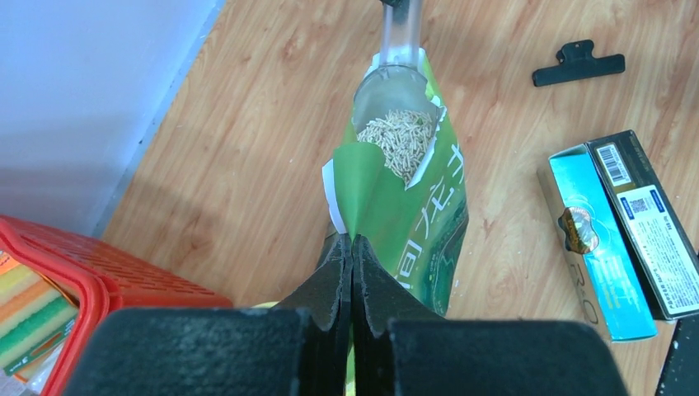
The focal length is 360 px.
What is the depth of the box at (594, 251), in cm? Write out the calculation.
Real size ≈ 18.9 cm
Edges: (559, 153), (627, 341)
Apparent size = sqrt((627 - 559)^2 + (341 - 153)^2) = 200 px
Depth = focal length * real size / apparent size = 360 * 18.9 / 200 = 34.0 cm
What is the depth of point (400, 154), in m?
0.210
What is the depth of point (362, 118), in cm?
22.5
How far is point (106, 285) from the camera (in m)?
0.247
